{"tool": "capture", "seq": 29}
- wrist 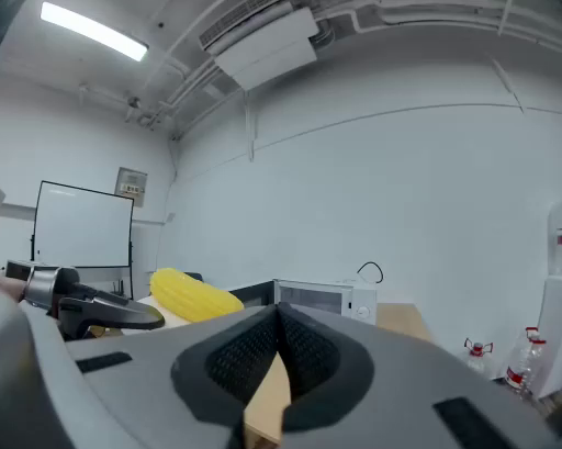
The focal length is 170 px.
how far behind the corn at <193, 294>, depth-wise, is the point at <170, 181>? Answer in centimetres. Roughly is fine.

Approximately 220 centimeters.

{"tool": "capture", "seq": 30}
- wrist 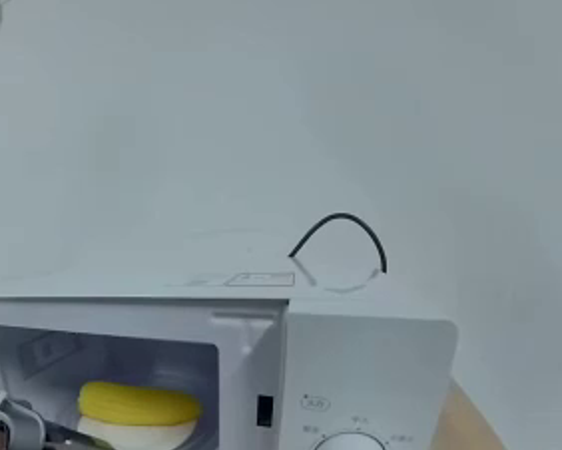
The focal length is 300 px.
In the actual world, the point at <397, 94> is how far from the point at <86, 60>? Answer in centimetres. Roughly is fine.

80 centimeters

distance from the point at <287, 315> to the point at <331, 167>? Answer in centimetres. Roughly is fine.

Around 60 centimeters, point to point.

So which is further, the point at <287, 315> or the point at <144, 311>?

The point at <144, 311>, it's more distant.

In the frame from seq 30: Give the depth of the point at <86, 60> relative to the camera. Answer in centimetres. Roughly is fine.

Depth: 74 centimeters.

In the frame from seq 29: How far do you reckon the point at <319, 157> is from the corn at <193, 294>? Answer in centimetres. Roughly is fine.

Estimated: 127 centimeters.

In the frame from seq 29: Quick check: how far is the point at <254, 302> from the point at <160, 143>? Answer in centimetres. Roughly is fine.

That's roughly 297 centimeters.

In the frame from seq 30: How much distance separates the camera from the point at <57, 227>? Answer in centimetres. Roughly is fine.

Close to 73 centimeters.

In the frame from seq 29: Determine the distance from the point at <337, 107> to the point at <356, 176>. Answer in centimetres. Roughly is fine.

About 66 centimeters apart.

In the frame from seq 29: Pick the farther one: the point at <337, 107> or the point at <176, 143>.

My answer is the point at <176, 143>.

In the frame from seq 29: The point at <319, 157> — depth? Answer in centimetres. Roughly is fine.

I'd estimate 122 centimeters.

